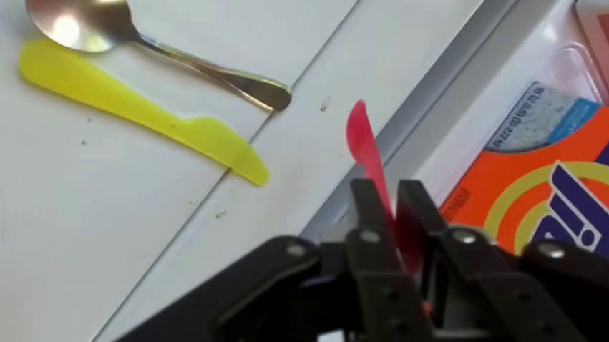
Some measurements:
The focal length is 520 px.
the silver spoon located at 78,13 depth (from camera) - 0.25 metres.
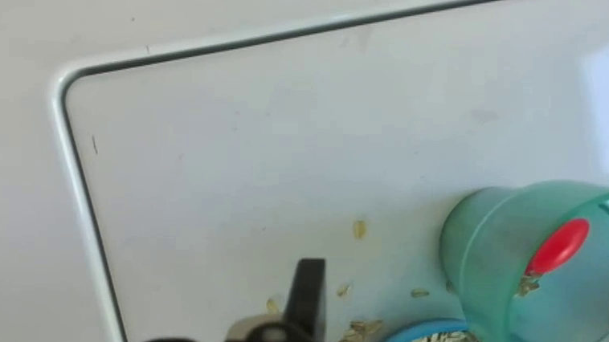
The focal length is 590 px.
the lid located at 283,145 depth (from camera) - 0.32 metres.
